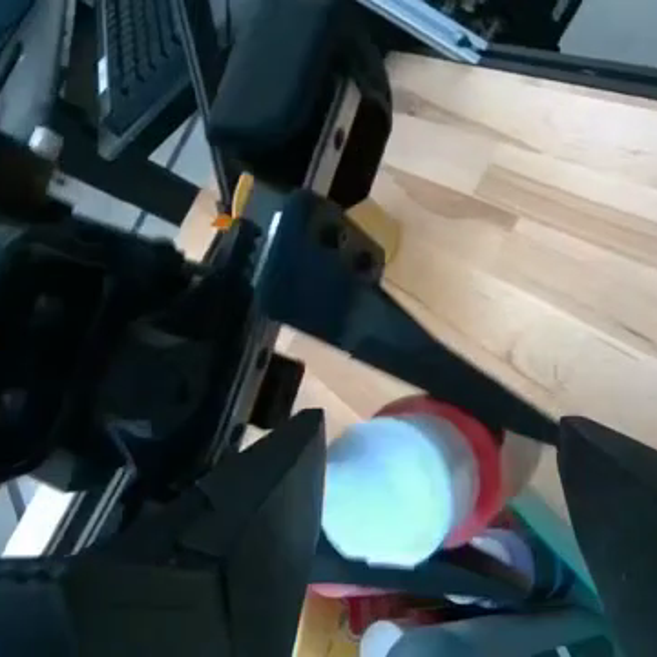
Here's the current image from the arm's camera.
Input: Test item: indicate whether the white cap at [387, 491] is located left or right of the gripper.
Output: Hmm, left.
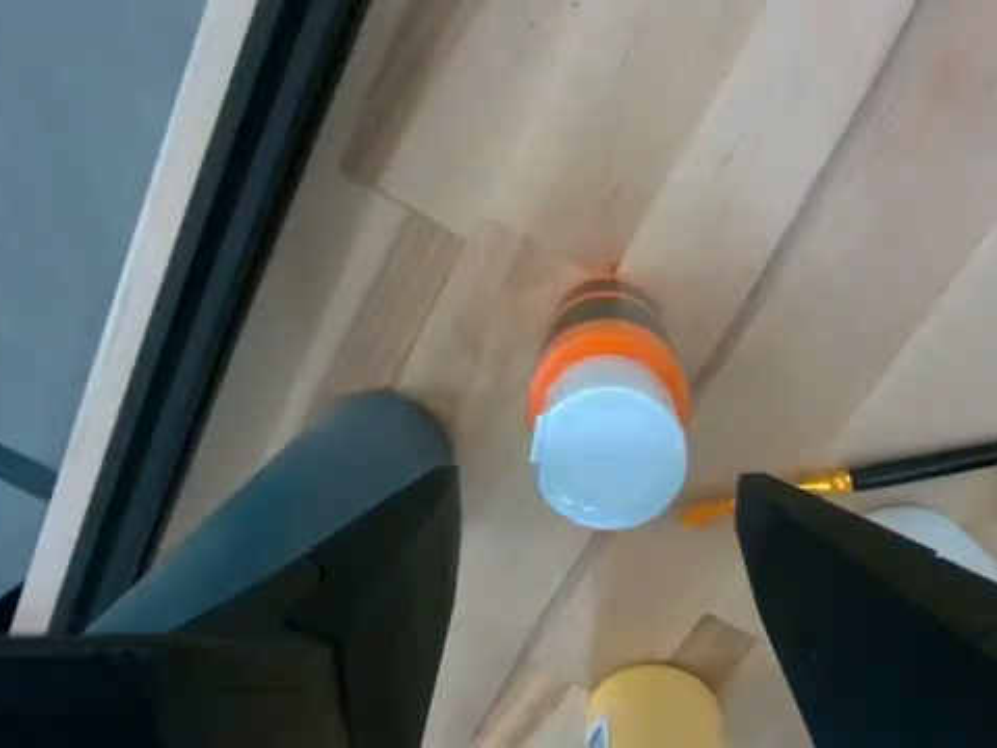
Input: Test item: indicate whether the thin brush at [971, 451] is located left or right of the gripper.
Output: Hmm, right.
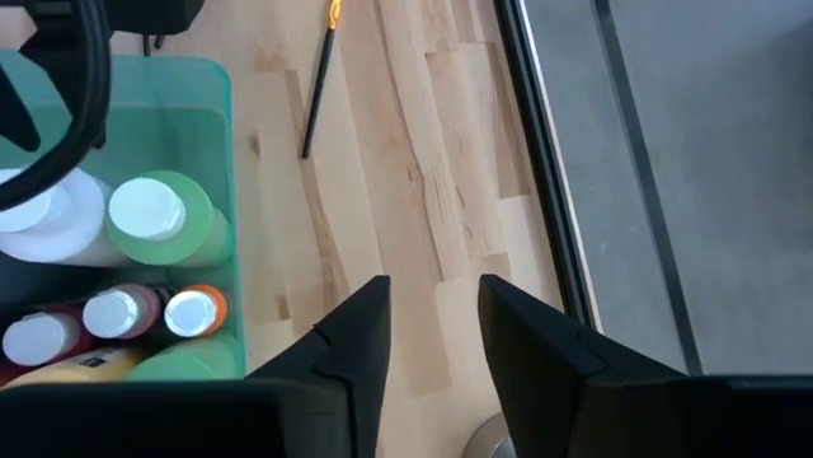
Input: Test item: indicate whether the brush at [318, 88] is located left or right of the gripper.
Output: Hmm, left.
